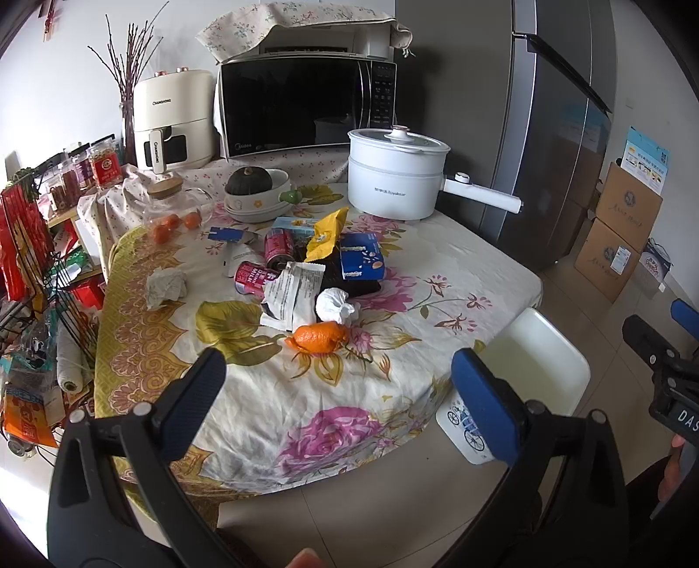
What's the depth to the spot at (471, 460)? 16.7 inches
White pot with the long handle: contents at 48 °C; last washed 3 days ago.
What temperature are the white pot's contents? 48 °C
The bin located at (546, 350) vs the spot at (303, 329): is the first one nearer the camera? True or false? false
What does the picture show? It shows a table with a floral cloth holding kitchen appliances and a pile of cans, packets and crumpled paper, seen past dark gripper fingers with blue pads.
Need to know the nearer one: the spot at (473, 429) or the spot at (414, 214). the spot at (473, 429)
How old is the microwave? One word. Unknown
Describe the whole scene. A table covered with a floral cloth stands in a tiled room, with a microwave, a cream appliance and a white lidded pot towards the back and a pile of cans, wrappers and crumpled paper in the middle. A tall grey fridge and stacked cardboard boxes are on the right, with a pale plastic container on the floor near the table. A cluttered rack is on the left, and dark gripper fingers with blue pads reach in from below.
